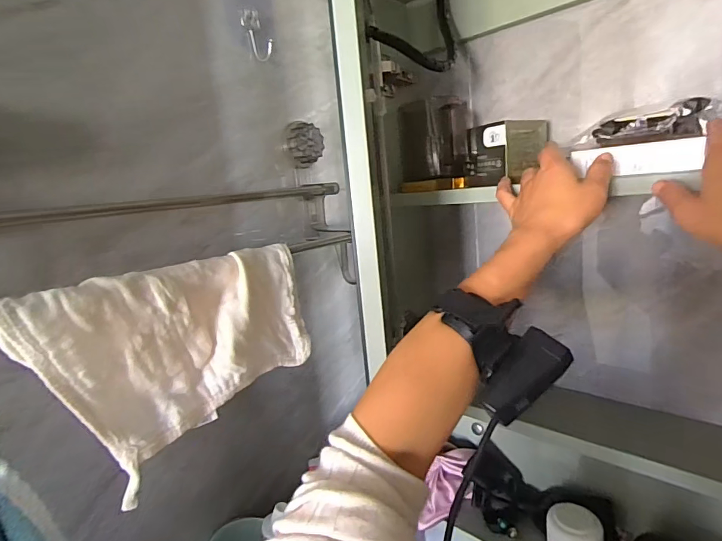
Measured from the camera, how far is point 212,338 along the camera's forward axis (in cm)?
34.1

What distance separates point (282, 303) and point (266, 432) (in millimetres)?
218

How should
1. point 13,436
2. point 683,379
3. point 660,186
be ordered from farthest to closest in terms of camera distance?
point 683,379, point 660,186, point 13,436

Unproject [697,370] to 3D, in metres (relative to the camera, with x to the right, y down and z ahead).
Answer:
(0.364, 0.108, 0.470)

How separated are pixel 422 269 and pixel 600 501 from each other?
0.37 m

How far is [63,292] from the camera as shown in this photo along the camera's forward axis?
0.26 m

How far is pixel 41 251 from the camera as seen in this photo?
1.062 ft

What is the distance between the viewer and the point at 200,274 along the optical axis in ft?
1.08

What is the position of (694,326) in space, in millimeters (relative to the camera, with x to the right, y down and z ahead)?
(359, 60, 466)

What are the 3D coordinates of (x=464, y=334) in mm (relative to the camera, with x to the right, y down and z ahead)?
(75, 46, 311)

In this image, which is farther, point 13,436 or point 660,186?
point 660,186

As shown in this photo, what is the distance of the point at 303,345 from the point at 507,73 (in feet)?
1.36

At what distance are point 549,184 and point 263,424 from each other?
1.351 feet

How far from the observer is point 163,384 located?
0.31 metres

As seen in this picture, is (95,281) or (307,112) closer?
(95,281)

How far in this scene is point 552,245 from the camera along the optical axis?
347mm

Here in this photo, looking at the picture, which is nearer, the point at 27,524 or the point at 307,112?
the point at 27,524

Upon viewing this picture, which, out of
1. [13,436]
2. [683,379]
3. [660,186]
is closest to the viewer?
[13,436]

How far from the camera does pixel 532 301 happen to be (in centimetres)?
57.4

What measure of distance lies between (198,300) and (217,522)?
30.0cm

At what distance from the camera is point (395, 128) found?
0.58 meters

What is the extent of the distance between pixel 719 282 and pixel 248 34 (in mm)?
561

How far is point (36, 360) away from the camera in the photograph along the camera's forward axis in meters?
0.25
